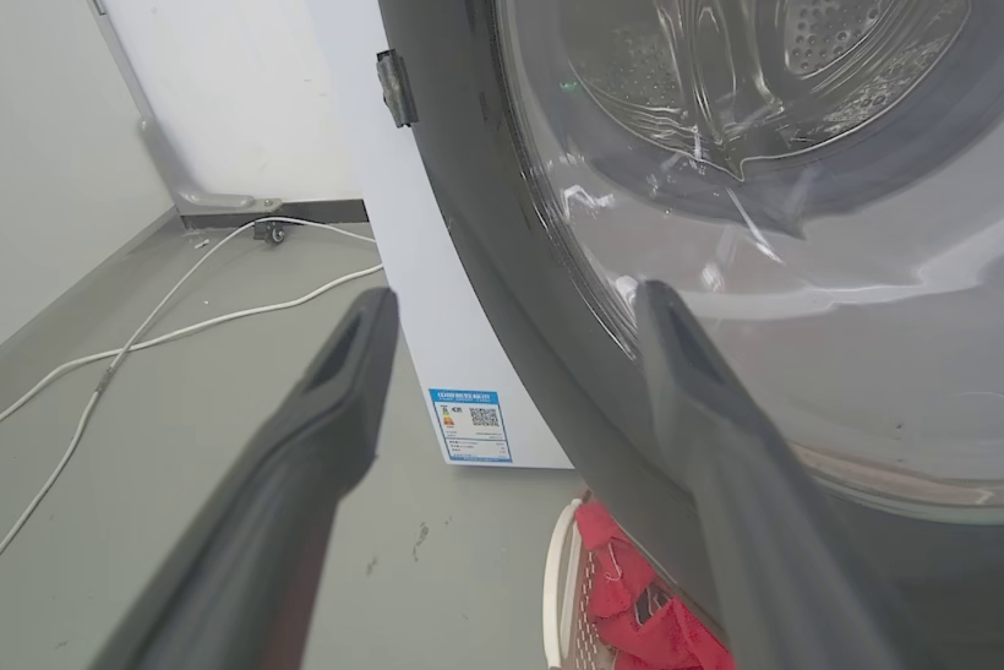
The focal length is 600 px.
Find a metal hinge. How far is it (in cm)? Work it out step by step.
Position in the image: (387, 61)
Opposite edges: (386, 50), (404, 125)
Size in the image = sqrt((404 - 386)^2 + (125 - 50)^2) = 77 px
Real size ≈ 4.7 cm
Depth = focal length * real size / size in the image = 600 * 4.7 / 77 = 36.6 cm
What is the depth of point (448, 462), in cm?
64.2
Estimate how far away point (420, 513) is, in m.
0.630
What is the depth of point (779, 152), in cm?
44.3
